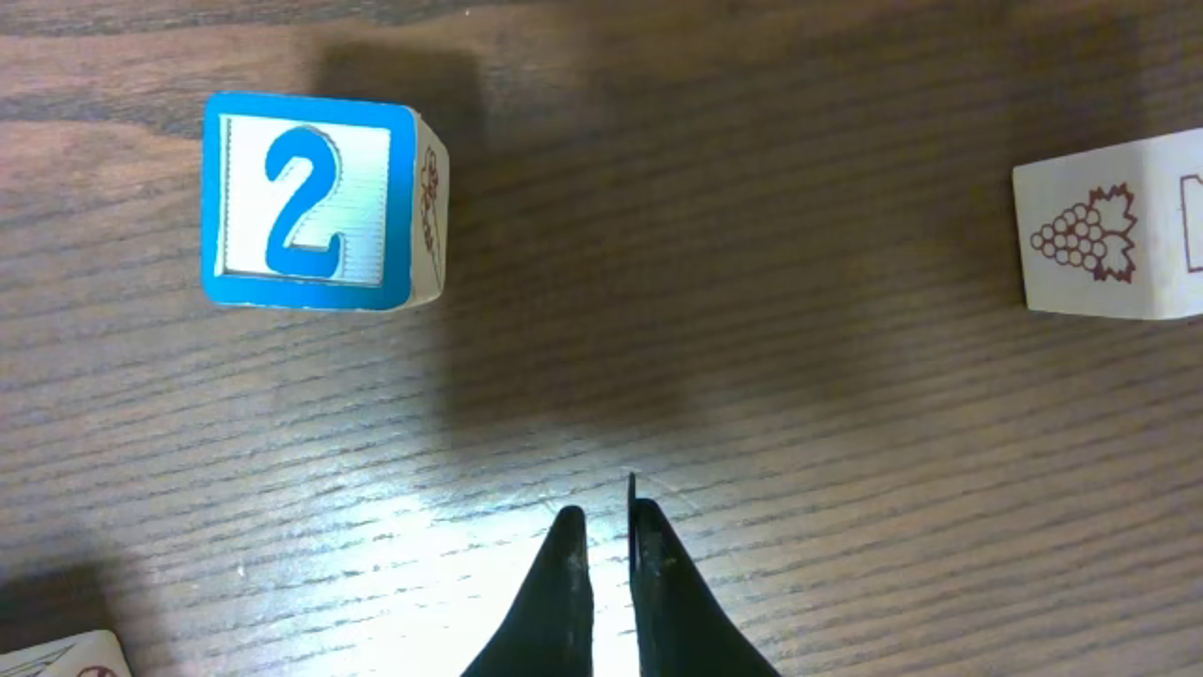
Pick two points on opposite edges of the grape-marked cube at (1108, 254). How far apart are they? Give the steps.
Real span ≈ 2.9 cm
Opposite edges: (1108, 149), (1108, 314)
Apparent span = 314 - 149 = 165 px
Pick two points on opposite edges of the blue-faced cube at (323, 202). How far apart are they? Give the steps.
Real span ≈ 2.9 cm
Opposite edges: (319, 309), (328, 101)
Apparent span = sqrt((328 - 319)^2 + (309 - 101)^2) = 208 px
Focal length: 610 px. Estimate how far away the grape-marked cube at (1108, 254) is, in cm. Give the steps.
Depth = focal length * real span / apparent span = 610 * 2.9 / 165 = 10.7 cm
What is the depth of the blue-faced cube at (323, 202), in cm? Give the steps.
Depth = focal length * real span / apparent span = 610 * 2.9 / 208 = 8.5 cm
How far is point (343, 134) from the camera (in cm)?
8.6
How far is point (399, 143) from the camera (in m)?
0.087
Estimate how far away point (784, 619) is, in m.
0.131
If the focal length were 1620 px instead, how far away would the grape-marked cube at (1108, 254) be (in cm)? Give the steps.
Depth = focal length * real span / apparent span = 1620 * 2.9 / 165 = 28.5 cm
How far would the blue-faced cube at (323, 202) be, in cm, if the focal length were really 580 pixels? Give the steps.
Depth = focal length * real span / apparent span = 580 * 2.9 / 208 = 8.1 cm
